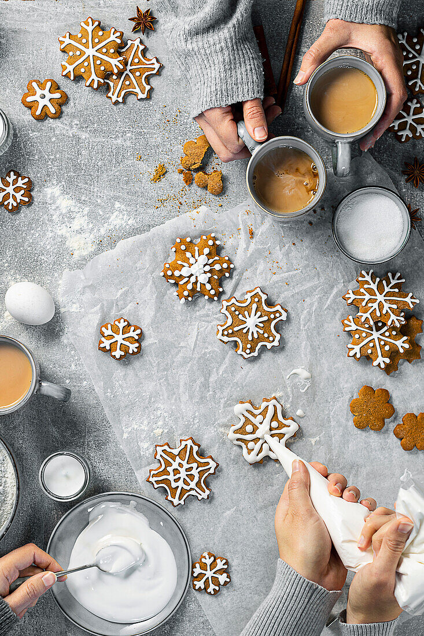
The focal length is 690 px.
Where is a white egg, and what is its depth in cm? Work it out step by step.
Location: (29, 303)
Edge pixels: (6, 292), (54, 315)
Size in the image = √((54 − 6)² + (315 − 292)²) = 53 px
Real size ≈ 5.7 cm
Distance from the camera = focal length × real size ÷ size in the image = 690 × 5.7 ÷ 53 = 74.2 cm
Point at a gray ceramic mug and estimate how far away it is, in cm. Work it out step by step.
Location: (350, 137)
Edge pixels: (336, 176), (350, 55)
Size in the image = √((350 − 336)² + (176 − 55)²) = 122 px
Real size ≈ 12.5 cm
Distance from the camera = focal length × real size ÷ size in the image = 690 × 12.5 ÷ 122 = 70.7 cm
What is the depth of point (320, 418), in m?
0.771
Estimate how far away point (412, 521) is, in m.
0.627
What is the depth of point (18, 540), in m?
0.766
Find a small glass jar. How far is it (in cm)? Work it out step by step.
Location: (64, 476)
Edge pixels: (40, 487), (89, 465)
Size in the image = √((89 − 40)² + (487 − 465)²) = 54 px
Real size ≈ 5.8 cm
Distance from the camera = focal length × real size ÷ size in the image = 690 × 5.8 ÷ 54 = 74.1 cm
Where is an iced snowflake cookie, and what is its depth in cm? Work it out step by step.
Location: (380, 299)
Edge pixels: (348, 291), (412, 307)
Size in the image = √((412 − 348)² + (307 − 291)²) = 66 px
Real size ≈ 7.4 cm
Distance from the camera = focal length × real size ÷ size in the image = 690 × 7.4 ÷ 66 = 77.4 cm
